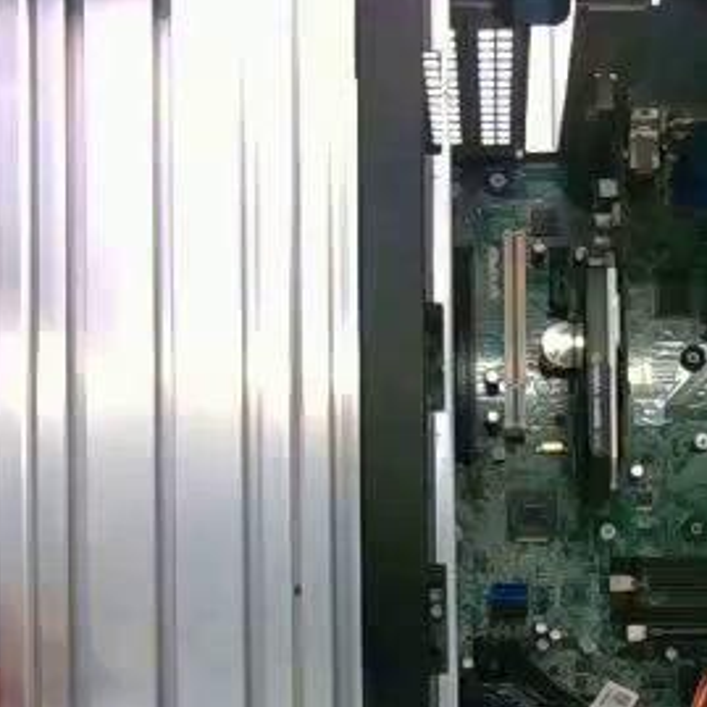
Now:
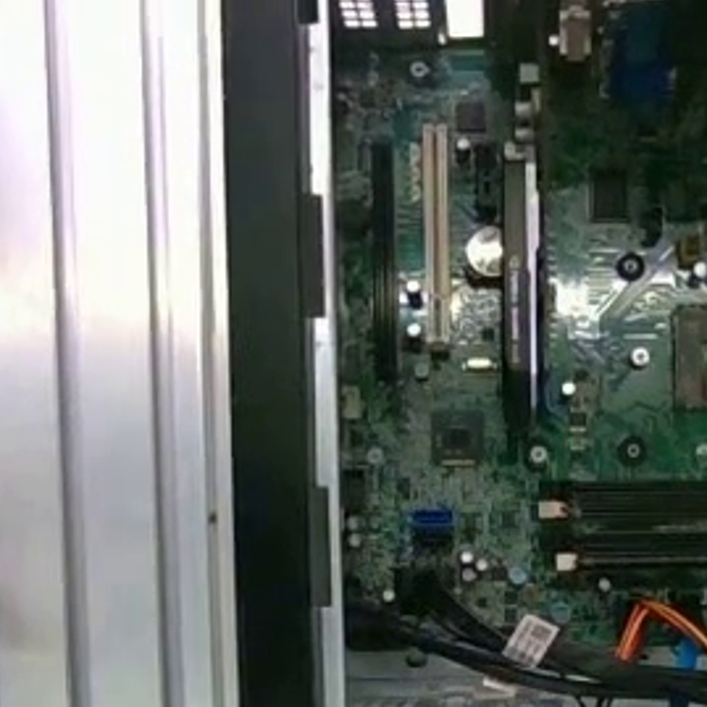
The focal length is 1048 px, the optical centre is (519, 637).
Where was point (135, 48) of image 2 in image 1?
[234, 159]
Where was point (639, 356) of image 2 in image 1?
[702, 440]
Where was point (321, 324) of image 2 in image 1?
[441, 417]
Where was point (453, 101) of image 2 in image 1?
[528, 208]
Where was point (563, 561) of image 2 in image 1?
[634, 631]
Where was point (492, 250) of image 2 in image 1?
[566, 343]
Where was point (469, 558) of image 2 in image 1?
[543, 629]
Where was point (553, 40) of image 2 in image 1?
[625, 156]
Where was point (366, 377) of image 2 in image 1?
hidden
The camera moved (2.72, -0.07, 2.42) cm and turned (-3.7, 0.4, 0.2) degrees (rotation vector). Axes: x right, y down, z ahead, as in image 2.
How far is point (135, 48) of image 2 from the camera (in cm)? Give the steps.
Match in image 1: (234, 159)
Lens distortion: too large to triangulate
Estimated depth ≈ 43.4 cm
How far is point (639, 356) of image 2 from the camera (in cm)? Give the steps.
Match in image 1: (702, 440)
Lens distortion: small
Without the rotation = (702, 440) rotated by (3.7, -0.4, -0.2) degrees = (696, 369)
Disparity in x = 696 - 639 = 57 px
Pixels from centre = 696 - 519 = 177 px
Depth = (focal length * move right - pixels from centre * move ahead) / disparity = (1048 * 2.72 - 177 * 2.42) / 57 = (2850.56 - 428.34) / 57 = 2422.22 / 57 = 42.5 cm
